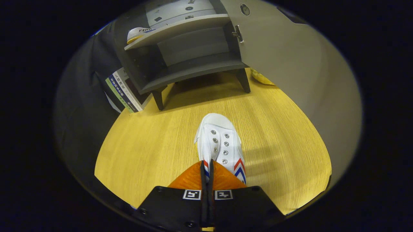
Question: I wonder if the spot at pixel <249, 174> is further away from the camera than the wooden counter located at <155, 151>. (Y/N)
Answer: N

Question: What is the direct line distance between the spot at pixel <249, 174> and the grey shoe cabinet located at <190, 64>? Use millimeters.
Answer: Just about 420 millimeters.

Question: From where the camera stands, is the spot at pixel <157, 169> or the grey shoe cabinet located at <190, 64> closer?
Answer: The spot at pixel <157, 169> is the nearer one.

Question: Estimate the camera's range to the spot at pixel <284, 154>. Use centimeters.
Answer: I'd estimate 16.6 centimeters.

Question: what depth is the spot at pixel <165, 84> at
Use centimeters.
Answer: I'd say 27.2 centimeters.

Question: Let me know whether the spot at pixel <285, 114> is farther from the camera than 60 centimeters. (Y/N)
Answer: N

